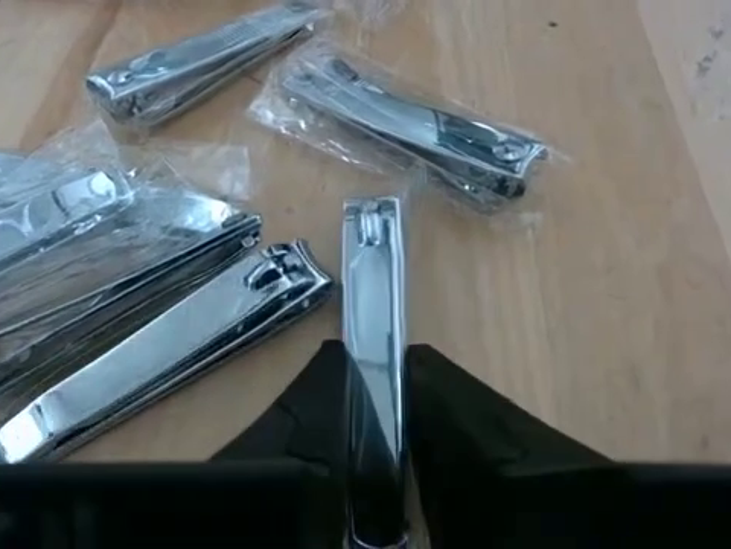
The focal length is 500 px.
Q: Give the 3D distance separating the spot at [693, 333] and the spot at [616, 131]. Use millimetres. Return JSON.
A: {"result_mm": 52}
Q: Give me the depth of the spot at [8, 157]. Use millimetres. Return JSON.
A: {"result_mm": 106}
Q: The spot at [693, 333] further away than the spot at [616, 131]? Return JSON.
A: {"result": false}
